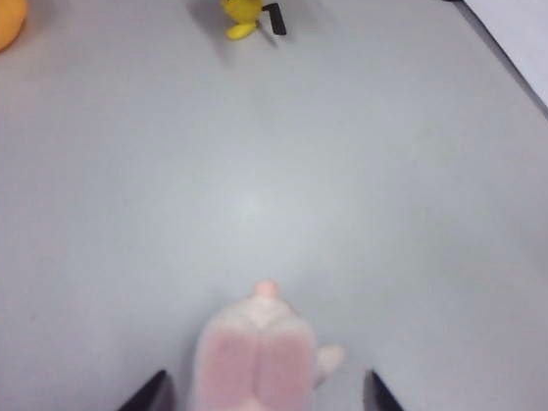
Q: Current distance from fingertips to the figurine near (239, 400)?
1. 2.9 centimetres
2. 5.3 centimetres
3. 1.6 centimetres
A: 3
